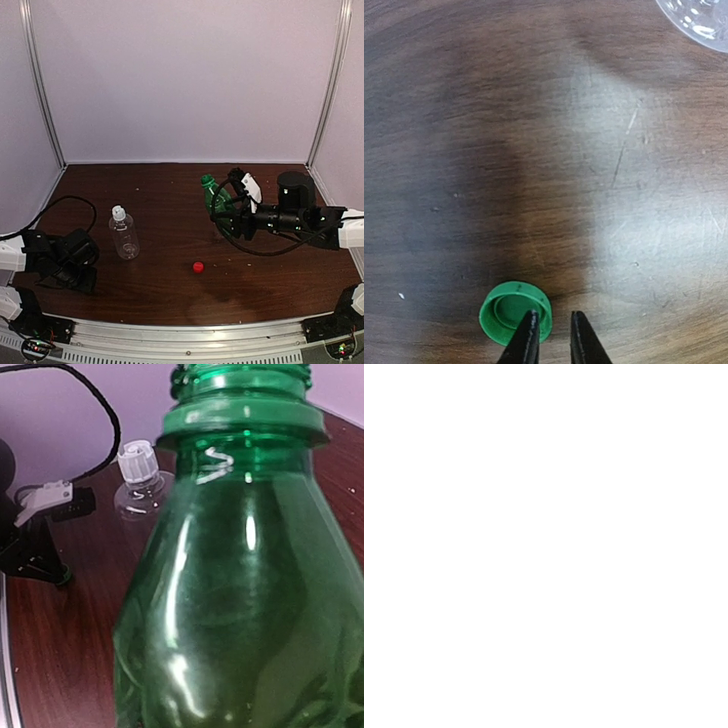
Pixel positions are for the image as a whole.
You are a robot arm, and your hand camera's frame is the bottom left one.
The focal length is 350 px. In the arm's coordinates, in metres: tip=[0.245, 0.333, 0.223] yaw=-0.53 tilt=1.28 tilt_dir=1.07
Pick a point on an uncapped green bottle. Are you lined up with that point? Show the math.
Uncapped green bottle: at (245, 629)
Going straight down, the gripper lands at: (240, 719)
Offset right in the image: about 0.007 m
Offset up in the image: about -0.004 m
Image right, in the arm's axes = (cos(yaw), sin(yaw)) = (cos(-0.53), sin(-0.53)) = (0.863, -0.506)
Image up, in the arm's axes = (-sin(yaw), cos(yaw)) = (0.506, 0.863)
Move = offset right * image right + offset up * image up = 0.007 * (0.863, -0.506) + (-0.004) * (0.506, 0.863) = (0.004, -0.007) m
New position = tip + move = (0.245, 0.333) + (0.004, -0.007) = (0.249, 0.326) m
Distance to move = sqrt(0.004^2 + (-0.007)^2) = 0.008 m
Lined up (within 0.02 m)? 0.008 < 0.02, so yes
